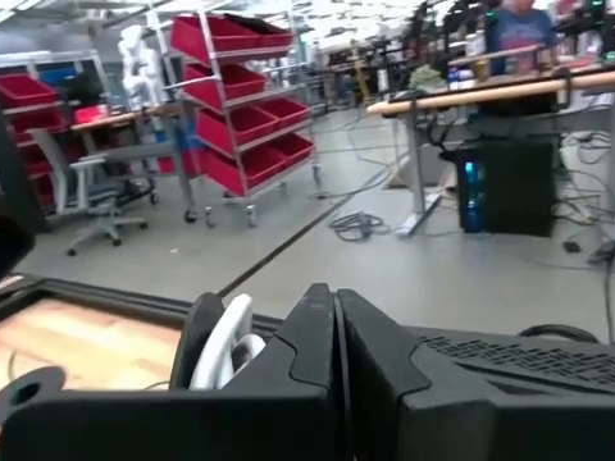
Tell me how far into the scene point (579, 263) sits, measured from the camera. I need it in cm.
around 186 cm

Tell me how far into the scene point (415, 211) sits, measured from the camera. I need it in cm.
around 271 cm

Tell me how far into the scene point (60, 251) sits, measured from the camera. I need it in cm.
around 345 cm

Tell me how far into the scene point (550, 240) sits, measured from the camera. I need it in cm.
around 211 cm

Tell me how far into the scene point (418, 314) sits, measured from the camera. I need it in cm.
around 173 cm

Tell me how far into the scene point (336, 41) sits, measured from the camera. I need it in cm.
around 505 cm

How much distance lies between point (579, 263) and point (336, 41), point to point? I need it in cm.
around 411 cm

